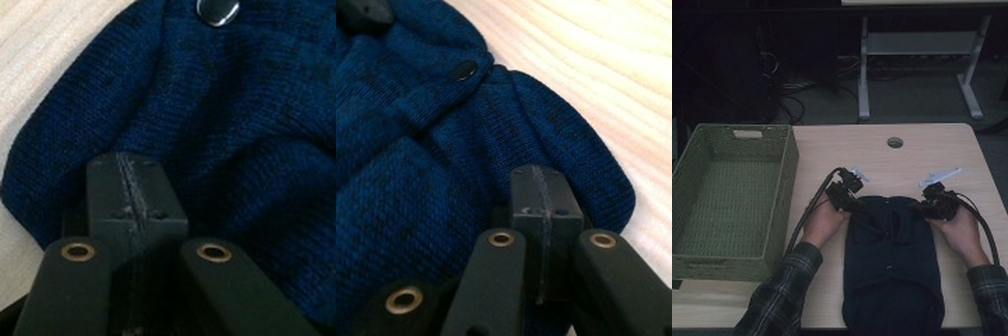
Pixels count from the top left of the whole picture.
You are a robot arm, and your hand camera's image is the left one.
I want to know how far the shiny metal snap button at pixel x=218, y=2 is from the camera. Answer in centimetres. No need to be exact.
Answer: The depth is 12cm.
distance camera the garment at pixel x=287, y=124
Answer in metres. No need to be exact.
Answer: Its depth is about 0.11m.
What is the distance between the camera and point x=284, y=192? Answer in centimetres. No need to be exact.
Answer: Estimated at 11cm.
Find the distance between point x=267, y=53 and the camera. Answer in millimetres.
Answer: The depth is 115mm.
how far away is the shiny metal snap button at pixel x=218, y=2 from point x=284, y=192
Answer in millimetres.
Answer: Best guess: 57mm.
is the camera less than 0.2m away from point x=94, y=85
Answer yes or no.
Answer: yes
